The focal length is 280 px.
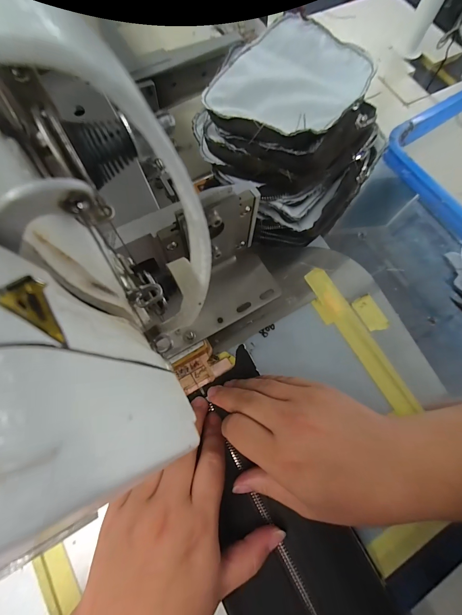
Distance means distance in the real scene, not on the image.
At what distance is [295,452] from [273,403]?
0.04 metres

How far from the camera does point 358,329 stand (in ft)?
0.97

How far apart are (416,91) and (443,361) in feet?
1.47

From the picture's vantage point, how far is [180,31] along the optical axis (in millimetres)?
431

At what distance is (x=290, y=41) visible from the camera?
0.865 ft

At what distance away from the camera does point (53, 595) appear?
8.63 inches

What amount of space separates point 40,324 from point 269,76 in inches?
12.15

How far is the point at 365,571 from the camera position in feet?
0.74

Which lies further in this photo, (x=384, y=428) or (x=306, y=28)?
(x=306, y=28)

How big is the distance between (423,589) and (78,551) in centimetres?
29.3

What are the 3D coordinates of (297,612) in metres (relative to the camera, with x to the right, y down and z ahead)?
(0.052, 0.239, 0.219)

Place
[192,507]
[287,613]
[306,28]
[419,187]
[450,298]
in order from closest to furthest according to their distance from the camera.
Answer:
[192,507], [287,613], [306,28], [450,298], [419,187]

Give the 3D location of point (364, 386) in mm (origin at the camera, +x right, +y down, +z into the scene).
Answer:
(132, 78, 279)

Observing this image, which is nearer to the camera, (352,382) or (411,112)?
(352,382)

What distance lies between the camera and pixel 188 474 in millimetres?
211

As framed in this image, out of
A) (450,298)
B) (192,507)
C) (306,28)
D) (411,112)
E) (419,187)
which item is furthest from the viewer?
(411,112)

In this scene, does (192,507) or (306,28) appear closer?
(192,507)

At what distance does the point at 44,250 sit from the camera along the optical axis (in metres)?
0.06

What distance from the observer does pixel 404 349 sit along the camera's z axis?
28.9 centimetres

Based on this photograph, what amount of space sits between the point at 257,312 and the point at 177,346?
0.09m

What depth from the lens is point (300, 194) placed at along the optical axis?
26.8 cm

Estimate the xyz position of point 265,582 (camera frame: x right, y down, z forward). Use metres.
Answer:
(0.028, 0.220, 0.224)

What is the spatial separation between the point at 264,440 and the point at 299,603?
5.74 inches
